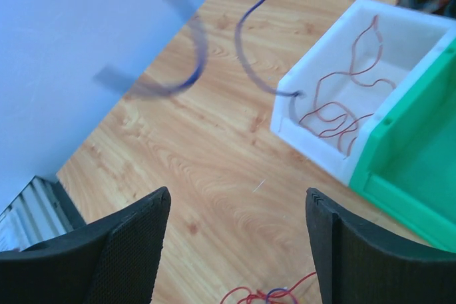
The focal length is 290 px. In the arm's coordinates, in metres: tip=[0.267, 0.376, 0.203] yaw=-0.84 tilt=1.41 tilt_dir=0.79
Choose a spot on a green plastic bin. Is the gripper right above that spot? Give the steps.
Green plastic bin: pixel (445, 170)
Going straight down, the gripper lands at: (314, 261)
Offset right in the picture ~ 0.143 m
Offset up in the picture ~ 0.076 m
Picture right, in the arm's axes = (cos(yaw), sin(yaw)) = (cos(-0.84), sin(-0.84)) = (0.667, -0.745)
Picture up, in the arm's axes = (-sin(yaw), cos(yaw)) = (0.745, 0.667)
Move = offset right * picture right + offset up * picture up = 0.143 * (0.667, -0.745) + 0.076 * (0.745, 0.667) = (0.152, -0.056) m
Target = tip + move = (0.267, 0.376) + (0.152, -0.056) = (0.419, 0.320) m
Distance to move = sqrt(0.152**2 + (-0.056)**2) = 0.162 m
Lined up (within 0.02 m)? 0.162 >= 0.02, so no
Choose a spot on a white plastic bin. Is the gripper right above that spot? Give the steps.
White plastic bin: pixel (411, 33)
Going straight down, the gripper lands at: (314, 261)
Offset right in the picture ~ 0.144 m
Offset up in the picture ~ 0.210 m
Picture right, in the arm's axes = (cos(yaw), sin(yaw)) = (cos(-0.84), sin(-0.84)) = (0.667, -0.745)
Picture up, in the arm's axes = (-sin(yaw), cos(yaw)) = (0.745, 0.667)
Move = offset right * picture right + offset up * picture up = 0.144 * (0.667, -0.745) + 0.210 * (0.745, 0.667) = (0.252, 0.033) m
Target = tip + move = (0.267, 0.376) + (0.252, 0.033) = (0.519, 0.409) m
Distance to move = sqrt(0.252**2 + 0.033**2) = 0.254 m
Lined up (within 0.02 m)? 0.254 >= 0.02, so no
